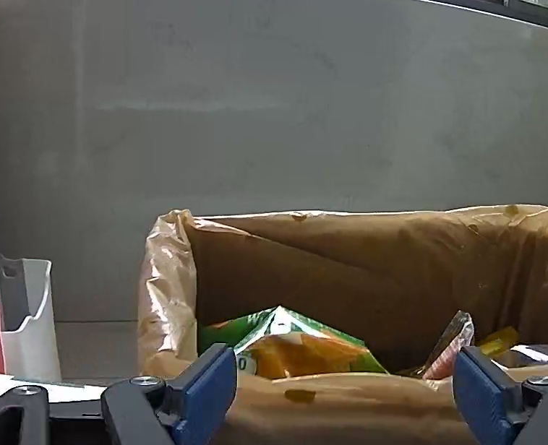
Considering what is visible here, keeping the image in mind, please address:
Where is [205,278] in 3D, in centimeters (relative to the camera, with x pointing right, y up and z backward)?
(-4.6, -3.7, -35.6)

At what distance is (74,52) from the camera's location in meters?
1.27

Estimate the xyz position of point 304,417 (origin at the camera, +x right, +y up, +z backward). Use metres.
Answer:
(0.009, -0.068, -0.181)

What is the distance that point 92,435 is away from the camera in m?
0.09

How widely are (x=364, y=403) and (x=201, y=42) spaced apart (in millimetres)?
1286

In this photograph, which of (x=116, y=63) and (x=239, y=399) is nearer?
(x=239, y=399)

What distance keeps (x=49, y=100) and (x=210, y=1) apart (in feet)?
1.59

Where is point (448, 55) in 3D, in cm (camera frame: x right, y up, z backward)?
(50.4, 49.4, -148.1)

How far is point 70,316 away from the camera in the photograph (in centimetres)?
152.1

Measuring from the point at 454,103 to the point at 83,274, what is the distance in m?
1.20

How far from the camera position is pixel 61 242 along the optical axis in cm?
143.7

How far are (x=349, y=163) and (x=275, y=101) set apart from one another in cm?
28.7

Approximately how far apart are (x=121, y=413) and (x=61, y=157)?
1.39 meters

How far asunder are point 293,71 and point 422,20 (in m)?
0.41

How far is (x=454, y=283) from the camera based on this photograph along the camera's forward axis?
15.43 inches

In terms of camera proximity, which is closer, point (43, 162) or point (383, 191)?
point (43, 162)

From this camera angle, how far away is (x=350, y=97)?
4.817 feet

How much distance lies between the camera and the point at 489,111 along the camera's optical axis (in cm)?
157.1

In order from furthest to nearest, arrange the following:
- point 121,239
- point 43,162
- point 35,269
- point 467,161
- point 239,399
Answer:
point 467,161 > point 121,239 > point 43,162 > point 35,269 > point 239,399

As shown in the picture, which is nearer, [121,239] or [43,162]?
[43,162]

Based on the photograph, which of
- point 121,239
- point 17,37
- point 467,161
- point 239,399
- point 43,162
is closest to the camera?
point 239,399

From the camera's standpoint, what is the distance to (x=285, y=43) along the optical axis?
1378mm

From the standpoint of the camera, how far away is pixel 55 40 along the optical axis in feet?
4.10
